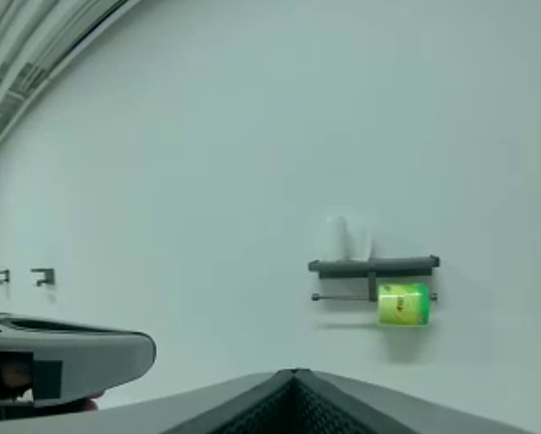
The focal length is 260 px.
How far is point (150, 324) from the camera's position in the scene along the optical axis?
3.068 feet

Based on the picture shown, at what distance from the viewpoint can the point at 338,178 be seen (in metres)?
0.68

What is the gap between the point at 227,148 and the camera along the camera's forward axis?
2.783ft

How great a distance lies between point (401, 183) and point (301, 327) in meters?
0.46

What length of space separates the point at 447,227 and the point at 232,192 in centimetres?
60.8

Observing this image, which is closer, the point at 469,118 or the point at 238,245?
the point at 469,118

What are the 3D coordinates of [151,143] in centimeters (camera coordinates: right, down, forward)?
(-47.8, -29.7, 102.0)

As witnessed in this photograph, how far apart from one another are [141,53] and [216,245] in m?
1.07

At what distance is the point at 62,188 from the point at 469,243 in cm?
189.7

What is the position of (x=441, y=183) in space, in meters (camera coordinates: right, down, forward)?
(0.414, -0.086, 0.567)

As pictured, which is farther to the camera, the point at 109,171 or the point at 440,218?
the point at 109,171

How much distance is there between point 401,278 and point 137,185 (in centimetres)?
100.4

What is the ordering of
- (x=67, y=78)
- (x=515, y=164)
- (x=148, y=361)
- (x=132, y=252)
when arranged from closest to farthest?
1. (x=148, y=361)
2. (x=515, y=164)
3. (x=132, y=252)
4. (x=67, y=78)

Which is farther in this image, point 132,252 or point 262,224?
point 132,252

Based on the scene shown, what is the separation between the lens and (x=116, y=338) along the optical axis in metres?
0.14

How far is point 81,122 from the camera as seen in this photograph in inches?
52.73

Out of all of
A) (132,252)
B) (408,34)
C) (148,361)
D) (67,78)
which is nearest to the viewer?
(148,361)

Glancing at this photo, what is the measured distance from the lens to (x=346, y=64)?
70.5 centimetres

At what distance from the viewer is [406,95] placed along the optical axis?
0.62 m

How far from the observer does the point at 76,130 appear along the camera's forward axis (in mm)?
1355

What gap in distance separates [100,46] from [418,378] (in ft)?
7.35

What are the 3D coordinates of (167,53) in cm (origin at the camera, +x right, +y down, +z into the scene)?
(-46.5, -72.5, 106.1)

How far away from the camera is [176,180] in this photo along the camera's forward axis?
0.94 meters
